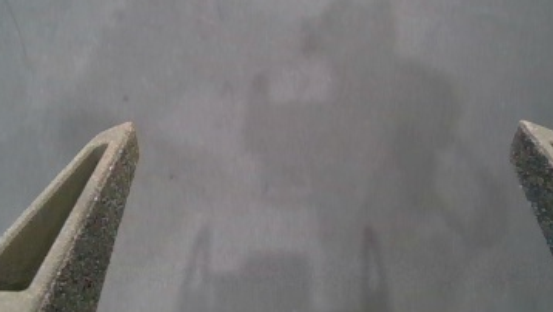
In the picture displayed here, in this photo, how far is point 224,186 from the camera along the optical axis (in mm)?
316

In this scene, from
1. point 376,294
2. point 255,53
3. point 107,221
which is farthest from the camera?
point 255,53

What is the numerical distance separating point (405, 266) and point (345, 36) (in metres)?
0.154

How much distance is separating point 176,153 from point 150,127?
0.024 m

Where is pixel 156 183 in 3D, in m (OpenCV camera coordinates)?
(-0.075, 0.017, 0.315)

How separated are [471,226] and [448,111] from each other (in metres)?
0.075

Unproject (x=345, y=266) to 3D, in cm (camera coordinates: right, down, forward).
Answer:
(4.2, 6.8, 31.0)

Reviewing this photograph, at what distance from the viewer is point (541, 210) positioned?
11.2 centimetres

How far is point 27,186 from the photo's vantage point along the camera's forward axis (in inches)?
12.33

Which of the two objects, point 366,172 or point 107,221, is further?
point 366,172

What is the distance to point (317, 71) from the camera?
329mm

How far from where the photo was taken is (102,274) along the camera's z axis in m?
0.105

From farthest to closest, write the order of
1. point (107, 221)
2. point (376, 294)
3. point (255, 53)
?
point (255, 53), point (376, 294), point (107, 221)

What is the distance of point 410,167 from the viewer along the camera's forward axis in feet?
1.051

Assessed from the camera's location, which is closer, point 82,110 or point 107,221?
point 107,221

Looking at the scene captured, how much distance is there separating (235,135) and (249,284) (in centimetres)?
9.4

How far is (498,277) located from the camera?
0.310 meters

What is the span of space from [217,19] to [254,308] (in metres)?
0.187

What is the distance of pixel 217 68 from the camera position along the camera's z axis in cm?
32.8

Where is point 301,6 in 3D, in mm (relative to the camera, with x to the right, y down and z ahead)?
(17, -100, 336)

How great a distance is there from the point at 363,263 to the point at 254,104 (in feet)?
0.400

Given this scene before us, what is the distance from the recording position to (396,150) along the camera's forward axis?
32.2 cm

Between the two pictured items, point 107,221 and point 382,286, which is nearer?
point 107,221
